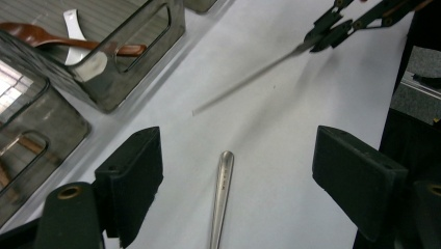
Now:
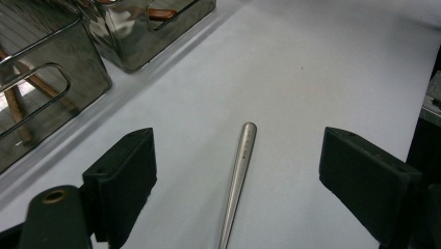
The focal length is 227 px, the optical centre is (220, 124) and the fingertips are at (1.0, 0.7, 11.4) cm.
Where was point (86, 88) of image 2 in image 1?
[67, 136]
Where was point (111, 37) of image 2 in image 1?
[83, 89]
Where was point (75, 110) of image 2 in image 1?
[58, 161]
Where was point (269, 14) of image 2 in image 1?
[239, 31]
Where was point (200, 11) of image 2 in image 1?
[170, 38]
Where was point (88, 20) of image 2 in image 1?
[57, 82]
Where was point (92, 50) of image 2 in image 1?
[65, 106]
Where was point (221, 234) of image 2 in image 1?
out of view
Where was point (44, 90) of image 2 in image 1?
[29, 148]
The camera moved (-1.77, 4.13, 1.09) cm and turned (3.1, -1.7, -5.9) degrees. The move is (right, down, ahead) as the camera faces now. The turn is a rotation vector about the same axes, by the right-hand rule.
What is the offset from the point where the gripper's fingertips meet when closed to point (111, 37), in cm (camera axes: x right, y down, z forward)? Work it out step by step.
In image 1: (83, 89)
Lens distortion: small
Corrected for the turn = (83, 89) rotated by (-3.1, 1.7, 5.9) degrees = (97, 89)
Shift in y = 89 - 37 = 52 px
Pixels from centre = 89 - 124 = -35 px
Depth = (focal length * move down - pixels from centre * move ahead) / shift = (227 * 4.13 - (-35) * 1.09) / 52 = (937.51 - (-38.15)) / 52 = 975.66 / 52 = 18.8 cm
Right of the camera = (x - centre x) * depth / focal length = (111 - 220) * 18.8 / 227 = -9.0 cm
Down from the camera = (y - centre y) * depth / focal length = (37 - 124) * 18.8 / 227 = -7.2 cm
Offset = (right, down, depth) - fingertips = (-9.0, -7.2, 18.8) - (1.0, 0.7, 11.4) = (-10.0, -7.9, 7.4) cm
If I closed now, would that point be between the fingertips? no
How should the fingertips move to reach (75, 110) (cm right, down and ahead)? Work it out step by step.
In image 1: (58, 161)
Lens distortion: small
Corrected for the turn = (58, 161) rotated by (-3.1, 1.7, 5.9) degrees = (63, 156)
Shift in y = 156 - 110 = 46 px
Pixels from centre = 156 - 124 = 32 px
Depth = (focal length * move down - pixels from centre * move ahead) / shift = (227 * 4.13 - 32 * 1.09) / 46 = (937.51 - 34.88) / 46 = 902.63 / 46 = 19.6 cm
Right of the camera: about -12.7 cm
Down from the camera: about -1.3 cm
Offset = (right, down, depth) - fingertips = (-12.7, -1.3, 19.6) - (1.0, 0.7, 11.4) = (-13.7, -2.0, 8.2) cm
If I closed now, would that point be between the fingertips? no
